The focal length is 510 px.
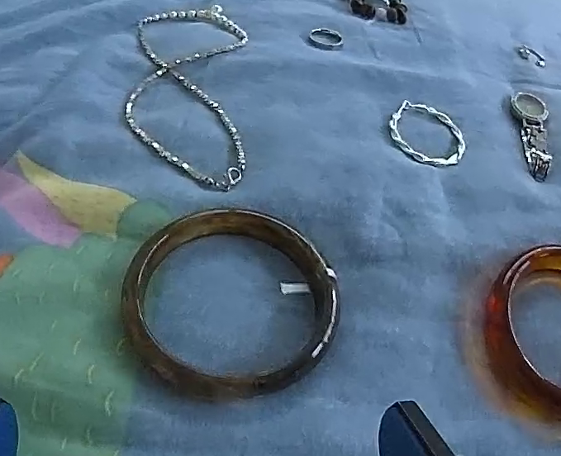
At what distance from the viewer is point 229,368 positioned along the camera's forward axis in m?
0.164

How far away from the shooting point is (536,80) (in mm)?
296

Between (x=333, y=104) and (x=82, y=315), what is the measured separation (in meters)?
0.158

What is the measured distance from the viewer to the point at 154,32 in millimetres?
278

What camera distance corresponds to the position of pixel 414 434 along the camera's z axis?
9.8 cm

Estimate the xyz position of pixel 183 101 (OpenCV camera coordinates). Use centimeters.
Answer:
(-4.6, -6.3, 24.2)

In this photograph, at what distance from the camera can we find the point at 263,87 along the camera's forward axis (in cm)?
25.4

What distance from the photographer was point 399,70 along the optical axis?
276mm

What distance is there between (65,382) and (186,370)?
41 mm

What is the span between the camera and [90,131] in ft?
0.733

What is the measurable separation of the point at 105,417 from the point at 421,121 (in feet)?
0.664

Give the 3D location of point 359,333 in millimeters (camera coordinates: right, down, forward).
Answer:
(29, 37, 180)

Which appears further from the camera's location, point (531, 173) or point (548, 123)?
point (548, 123)

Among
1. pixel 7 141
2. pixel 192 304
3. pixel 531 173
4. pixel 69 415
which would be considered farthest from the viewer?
pixel 531 173

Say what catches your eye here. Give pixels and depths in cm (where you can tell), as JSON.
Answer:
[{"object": "watch", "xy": [531, 132], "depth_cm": 26.0}, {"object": "dark brown bangle", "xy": [229, 305]}, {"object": "silver chain necklace", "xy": [187, 106]}, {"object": "twisted silver bracelet", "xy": [427, 132]}, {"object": "ring", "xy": [326, 37]}]

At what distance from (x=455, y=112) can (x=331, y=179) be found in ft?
0.309

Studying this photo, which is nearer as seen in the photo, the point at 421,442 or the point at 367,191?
the point at 421,442

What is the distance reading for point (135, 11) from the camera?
0.294m
